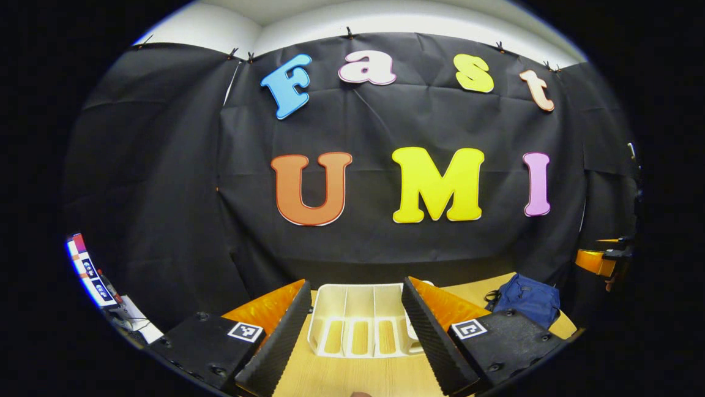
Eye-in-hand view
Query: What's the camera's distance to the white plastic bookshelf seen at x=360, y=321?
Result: Roughly 484mm from the viewpoint.
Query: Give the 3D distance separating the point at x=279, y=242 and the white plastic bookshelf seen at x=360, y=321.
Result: About 416mm.
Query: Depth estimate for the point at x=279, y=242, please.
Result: Around 654mm.
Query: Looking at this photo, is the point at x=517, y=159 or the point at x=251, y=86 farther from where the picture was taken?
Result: That would be the point at x=251, y=86.
